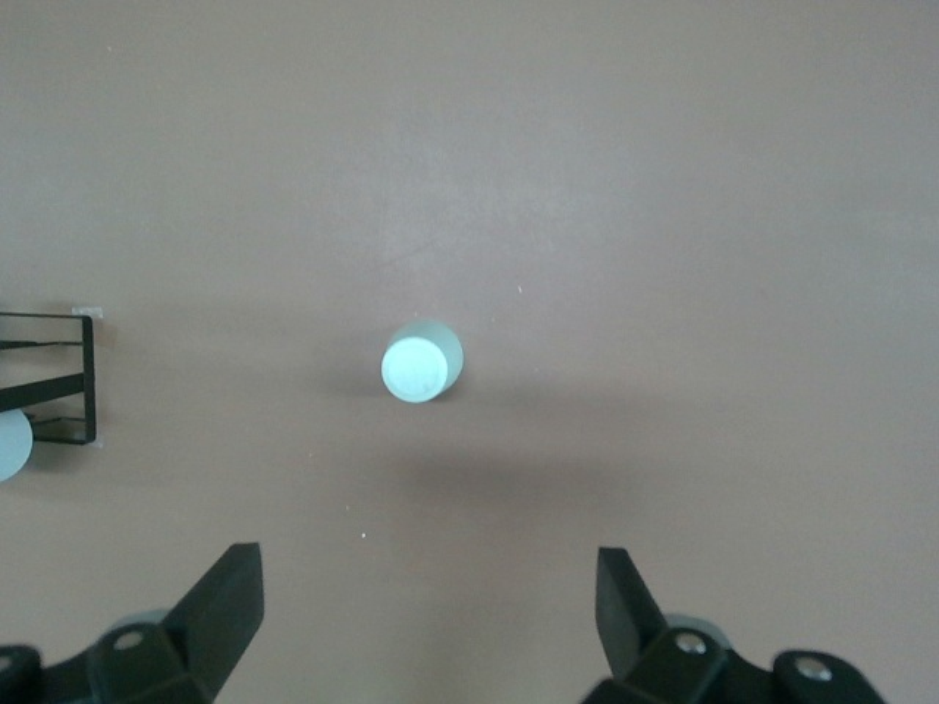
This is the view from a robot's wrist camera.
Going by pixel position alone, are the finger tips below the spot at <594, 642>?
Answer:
No.
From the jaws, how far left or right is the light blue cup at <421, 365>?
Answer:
Probably 3.0 centimetres to the left.
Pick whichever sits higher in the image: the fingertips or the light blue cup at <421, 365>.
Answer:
The light blue cup at <421, 365> is higher in the image.
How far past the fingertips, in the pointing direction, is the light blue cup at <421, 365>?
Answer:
32.2 centimetres forward.
